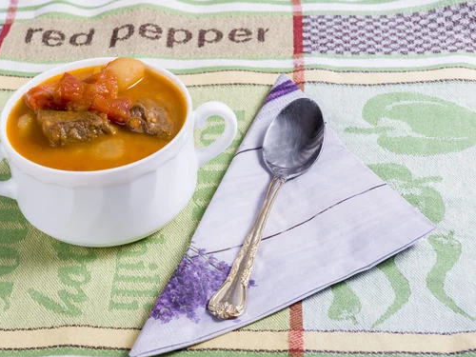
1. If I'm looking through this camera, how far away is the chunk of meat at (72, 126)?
Around 529 millimeters.
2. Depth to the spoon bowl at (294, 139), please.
Roughly 599 millimeters from the viewpoint.
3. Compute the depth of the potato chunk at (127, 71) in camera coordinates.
568 millimeters, roughly.
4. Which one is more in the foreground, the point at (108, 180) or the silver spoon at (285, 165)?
Closer: the point at (108, 180)
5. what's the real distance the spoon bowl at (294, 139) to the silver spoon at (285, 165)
Around 20 millimeters.
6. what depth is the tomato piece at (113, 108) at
Its depth is about 538 millimeters.
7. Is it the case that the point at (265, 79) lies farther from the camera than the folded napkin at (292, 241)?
Yep.
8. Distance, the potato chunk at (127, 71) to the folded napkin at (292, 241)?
Somewhere around 129 millimeters.
